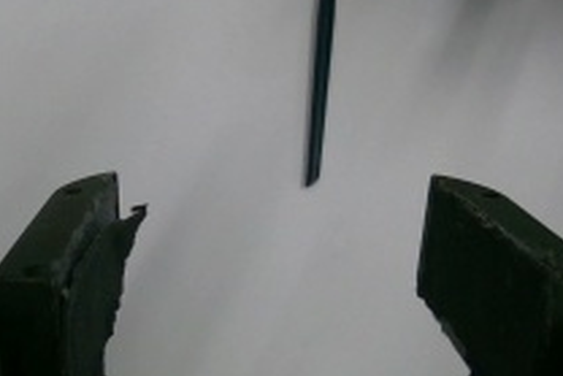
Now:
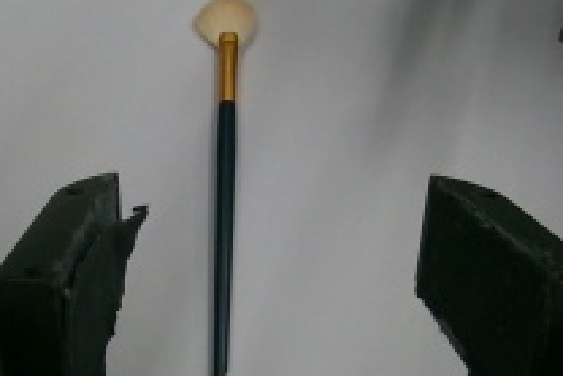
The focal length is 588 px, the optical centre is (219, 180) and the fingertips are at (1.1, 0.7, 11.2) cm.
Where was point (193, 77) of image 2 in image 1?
out of view
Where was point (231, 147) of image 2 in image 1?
[330, 19]
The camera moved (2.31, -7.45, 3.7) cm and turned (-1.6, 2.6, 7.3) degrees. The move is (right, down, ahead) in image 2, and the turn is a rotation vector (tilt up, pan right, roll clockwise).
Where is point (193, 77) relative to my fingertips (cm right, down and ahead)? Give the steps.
Same point in image 1: out of view, so can't triangulate
Depth by eye ≈ 24.8 cm
Right of the camera = (x - centre x) × depth / focal length = (193 - 219) × 24.8 / 588 = -1.1 cm
Down from the camera = (y - centre y) × depth / focal length = (77 - 180) × 24.8 / 588 = -4.3 cm
Offset = (right, down, depth) - fingertips = (-1.1, -4.3, 24.8) - (1.1, 0.7, 11.2) = (-2.2, -5.0, 13.6) cm
Is that point where the fingertips would close? no
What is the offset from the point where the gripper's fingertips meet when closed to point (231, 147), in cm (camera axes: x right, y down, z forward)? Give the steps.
Same point in image 1: (330, 19)
Lens distortion: small
Without the rotation = (330, 19) rotated by (1.6, -2.6, -7.3) degrees = (281, -9)
Disparity in y = -9 - 147 = -156 px
Pixels from centre = -9 - 180 = -189 px
Depth = (focal length × move down - pixels from centre × move ahead) / disparity = (588 × (-7.45) - (-189) × 3.7) / (-156) = (-4380.6 - (-699.3)) / (-156) = -3681.3 / (-156) = 23.6 cm
Right of the camera = (x - centre x) × depth / focal length = (231 - 219) × 23.6 / 588 = 0.5 cm
Down from the camera = (y - centre y) × depth / focal length = (147 - 180) × 23.6 / 588 = -1.3 cm
Offset = (right, down, depth) - fingertips = (0.5, -1.3, 23.6) - (1.1, 0.7, 11.2) = (-0.6, -2.0, 12.4) cm
Is that point where the fingertips would close? no
